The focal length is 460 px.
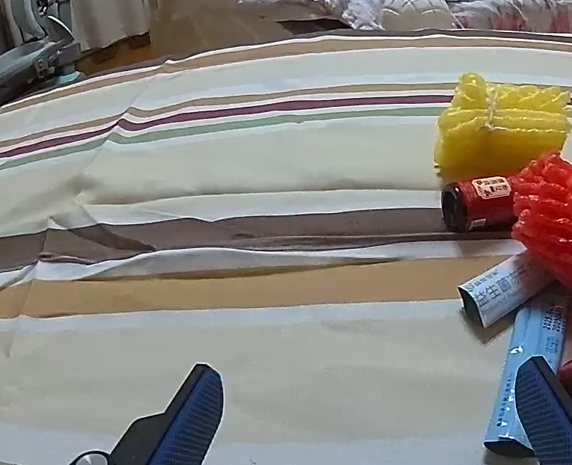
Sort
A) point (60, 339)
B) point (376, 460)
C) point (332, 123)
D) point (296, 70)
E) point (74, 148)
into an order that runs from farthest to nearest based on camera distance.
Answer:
point (296, 70) → point (74, 148) → point (332, 123) → point (60, 339) → point (376, 460)

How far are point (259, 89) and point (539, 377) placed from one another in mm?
301

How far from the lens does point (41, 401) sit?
168 mm

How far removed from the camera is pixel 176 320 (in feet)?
0.626

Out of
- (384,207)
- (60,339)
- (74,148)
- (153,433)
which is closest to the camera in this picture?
(153,433)

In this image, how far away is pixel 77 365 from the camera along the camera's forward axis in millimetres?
180

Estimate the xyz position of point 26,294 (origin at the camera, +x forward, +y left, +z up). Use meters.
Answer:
(0.217, 0.141, -0.031)

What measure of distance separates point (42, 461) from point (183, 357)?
7.6 cm

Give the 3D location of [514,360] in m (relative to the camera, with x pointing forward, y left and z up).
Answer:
(0.145, -0.080, -0.046)

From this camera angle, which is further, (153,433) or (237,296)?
(237,296)

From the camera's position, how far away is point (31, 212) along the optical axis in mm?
271

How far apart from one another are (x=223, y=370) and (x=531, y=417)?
113mm

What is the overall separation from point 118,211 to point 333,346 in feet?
0.501

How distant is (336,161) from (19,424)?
212 millimetres

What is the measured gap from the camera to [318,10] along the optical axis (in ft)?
2.094

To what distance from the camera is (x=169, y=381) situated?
0.555ft

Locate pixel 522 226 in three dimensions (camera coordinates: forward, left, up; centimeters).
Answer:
(15.9, -9.0, 0.3)

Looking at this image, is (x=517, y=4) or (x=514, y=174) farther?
(x=517, y=4)

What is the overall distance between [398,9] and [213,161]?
363 millimetres

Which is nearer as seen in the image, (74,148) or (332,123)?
(332,123)

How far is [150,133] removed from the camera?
1.040 feet

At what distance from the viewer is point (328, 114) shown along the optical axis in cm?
29.9

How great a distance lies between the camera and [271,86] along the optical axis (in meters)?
0.343
